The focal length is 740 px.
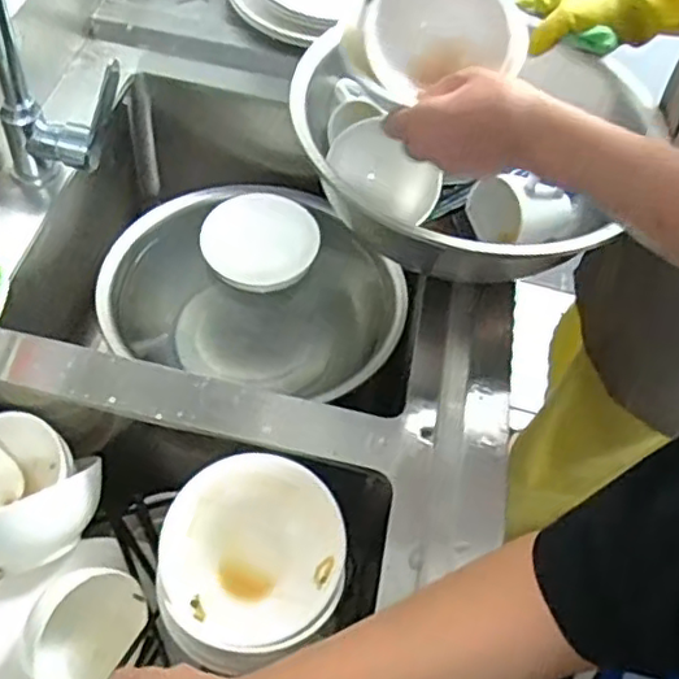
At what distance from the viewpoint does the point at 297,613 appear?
25.87 inches

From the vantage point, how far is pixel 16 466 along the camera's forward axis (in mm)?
689

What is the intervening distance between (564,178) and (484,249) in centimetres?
11.1

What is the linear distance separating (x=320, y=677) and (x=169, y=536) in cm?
27.2

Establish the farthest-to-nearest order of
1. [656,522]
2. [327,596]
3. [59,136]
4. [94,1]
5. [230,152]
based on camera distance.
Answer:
[230,152]
[94,1]
[59,136]
[327,596]
[656,522]

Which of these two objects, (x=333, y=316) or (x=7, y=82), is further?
(x=333, y=316)

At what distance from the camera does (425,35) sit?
60.3cm

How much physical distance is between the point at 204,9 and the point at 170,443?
0.57 metres

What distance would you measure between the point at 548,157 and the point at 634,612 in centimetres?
29.4

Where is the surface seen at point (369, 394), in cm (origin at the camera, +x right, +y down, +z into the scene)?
(3.6, 6.7, 92.9)

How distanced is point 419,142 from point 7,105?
0.41 m

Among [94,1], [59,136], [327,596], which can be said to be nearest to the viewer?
[327,596]

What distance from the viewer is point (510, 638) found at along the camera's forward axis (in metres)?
0.39

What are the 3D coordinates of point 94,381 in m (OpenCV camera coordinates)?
(-0.220, 0.037, 0.652)

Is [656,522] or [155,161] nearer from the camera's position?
[656,522]

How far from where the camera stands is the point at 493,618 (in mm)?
392

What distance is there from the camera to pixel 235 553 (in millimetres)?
658

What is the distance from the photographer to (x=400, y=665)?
1.334 feet

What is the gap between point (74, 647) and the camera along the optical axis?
661mm

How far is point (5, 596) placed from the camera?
0.67 metres

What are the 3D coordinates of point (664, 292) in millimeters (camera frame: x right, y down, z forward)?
(286, -42, 661)

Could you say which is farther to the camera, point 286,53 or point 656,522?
point 286,53

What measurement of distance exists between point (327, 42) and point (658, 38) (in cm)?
37.6
